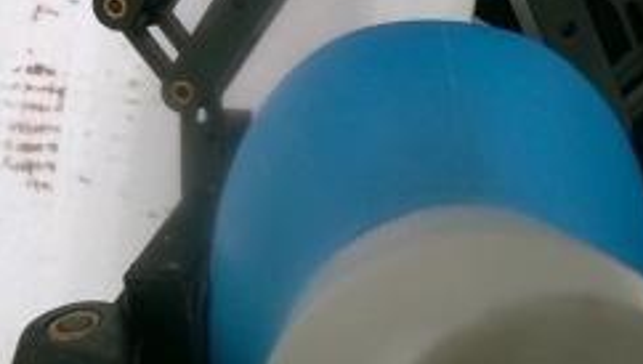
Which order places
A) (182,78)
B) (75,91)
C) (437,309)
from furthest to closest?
(75,91), (182,78), (437,309)

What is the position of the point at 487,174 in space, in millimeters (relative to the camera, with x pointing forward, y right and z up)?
(79, 23, 1)

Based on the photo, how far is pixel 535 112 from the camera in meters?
0.09

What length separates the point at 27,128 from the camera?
1.118 ft

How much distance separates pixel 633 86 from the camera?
123 millimetres

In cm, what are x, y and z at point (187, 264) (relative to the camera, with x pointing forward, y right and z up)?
(9.3, -2.1, -1.3)

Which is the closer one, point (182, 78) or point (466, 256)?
point (466, 256)

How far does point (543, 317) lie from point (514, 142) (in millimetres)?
33

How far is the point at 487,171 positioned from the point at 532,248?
20 mm

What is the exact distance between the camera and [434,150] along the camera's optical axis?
0.08 meters

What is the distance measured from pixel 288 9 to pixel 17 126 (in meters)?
0.17

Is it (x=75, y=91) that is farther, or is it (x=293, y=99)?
(x=75, y=91)

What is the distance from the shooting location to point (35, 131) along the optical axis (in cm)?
34.1

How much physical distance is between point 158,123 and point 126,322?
26.5 cm

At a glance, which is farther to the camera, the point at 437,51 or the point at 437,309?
the point at 437,51

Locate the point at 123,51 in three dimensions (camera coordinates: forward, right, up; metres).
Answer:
(0.335, -0.113, 0.075)

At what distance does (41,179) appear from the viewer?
0.34 meters

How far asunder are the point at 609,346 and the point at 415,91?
0.04 meters

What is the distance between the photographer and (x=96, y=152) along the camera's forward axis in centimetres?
34.1

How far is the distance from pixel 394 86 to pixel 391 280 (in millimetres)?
36

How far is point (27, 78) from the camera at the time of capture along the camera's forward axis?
1.110 ft

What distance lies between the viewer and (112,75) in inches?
13.27

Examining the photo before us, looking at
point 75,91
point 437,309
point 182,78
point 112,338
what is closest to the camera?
point 437,309
